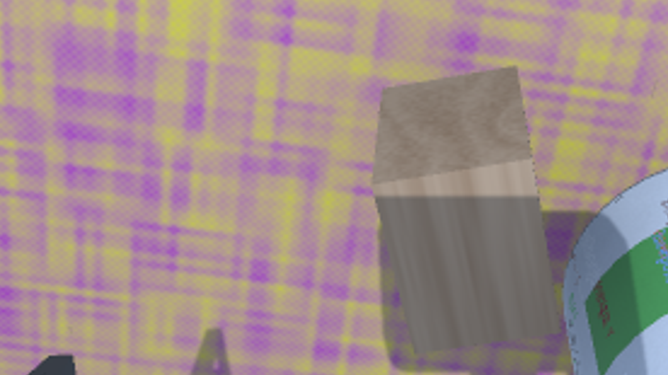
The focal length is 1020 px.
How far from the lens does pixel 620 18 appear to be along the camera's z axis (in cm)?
21.5

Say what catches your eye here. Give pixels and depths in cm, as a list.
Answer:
- block (463, 211): 19.5 cm

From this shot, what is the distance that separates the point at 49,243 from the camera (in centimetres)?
26.0

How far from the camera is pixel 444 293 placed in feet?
0.675

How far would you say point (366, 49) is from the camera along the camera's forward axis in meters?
0.224
